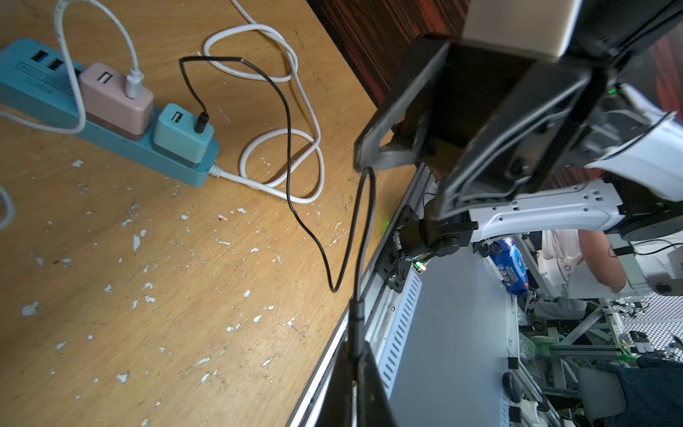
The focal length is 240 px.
Say the move that gets the fingers lined up with the teal charger seen at (x=179, y=143). Use cm. Roughly is fine. Write numbers in words. Left sixteen centimetres / up five centimetres
What's the range from the camera to the teal charger seen at (x=179, y=143), in cm? Roughly is fine. Write numbers in words. Twenty-two centimetres
